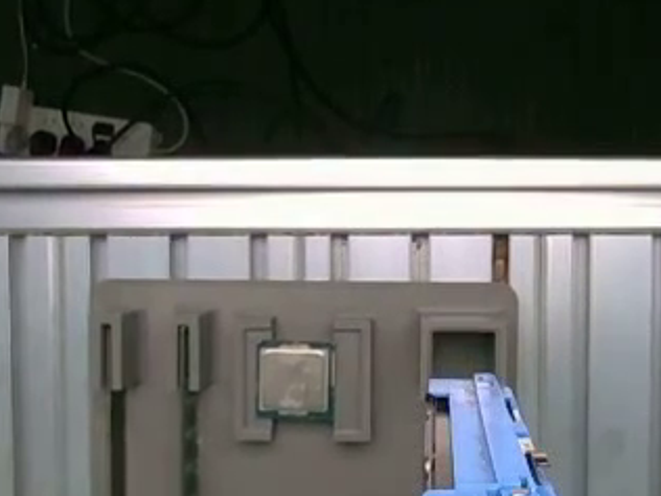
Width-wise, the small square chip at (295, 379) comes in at 0.03 meters.
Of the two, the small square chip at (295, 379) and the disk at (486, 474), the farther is the small square chip.
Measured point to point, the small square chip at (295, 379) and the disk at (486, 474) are 0.24 meters apart.
